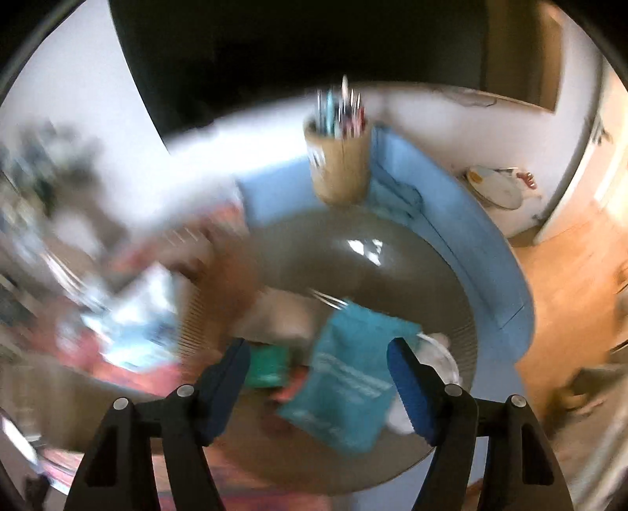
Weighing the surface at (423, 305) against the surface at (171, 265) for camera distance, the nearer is the surface at (423, 305).
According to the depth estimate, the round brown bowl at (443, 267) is 221 millimetres from the camera.
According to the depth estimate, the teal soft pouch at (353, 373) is 198 millimetres from the camera.
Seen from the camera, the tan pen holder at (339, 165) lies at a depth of 308 millimetres.
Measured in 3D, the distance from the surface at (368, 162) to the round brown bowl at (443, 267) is 212 millimetres.
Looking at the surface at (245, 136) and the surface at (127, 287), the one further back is the surface at (245, 136).
